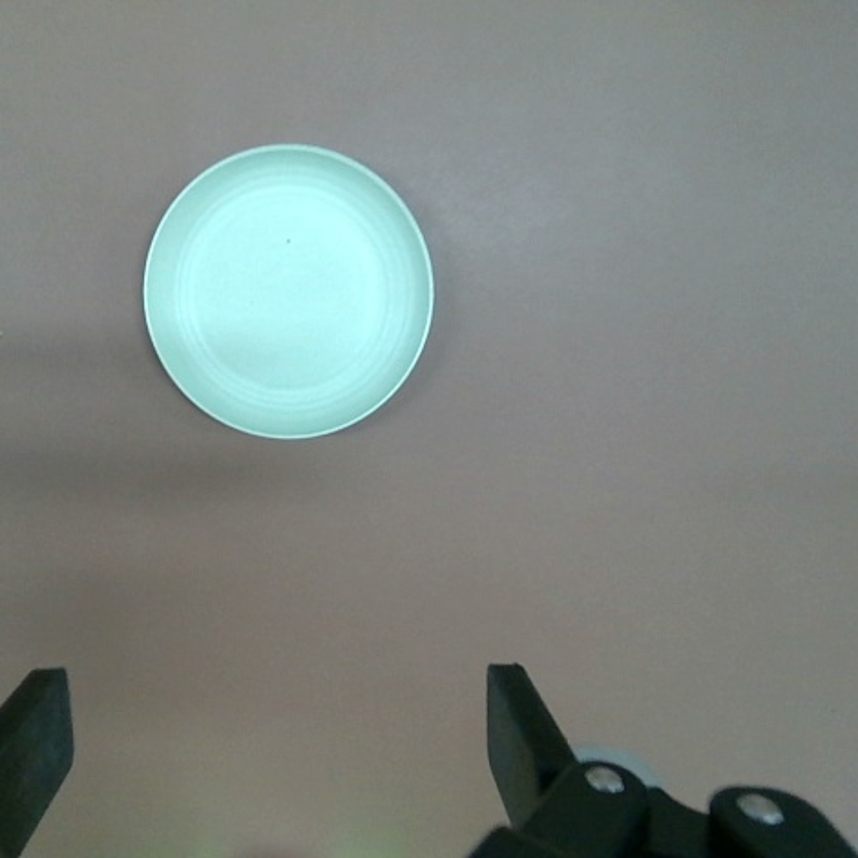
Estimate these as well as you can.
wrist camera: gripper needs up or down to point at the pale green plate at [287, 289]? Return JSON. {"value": "up"}
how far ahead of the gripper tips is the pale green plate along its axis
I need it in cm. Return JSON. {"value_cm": 42.1}
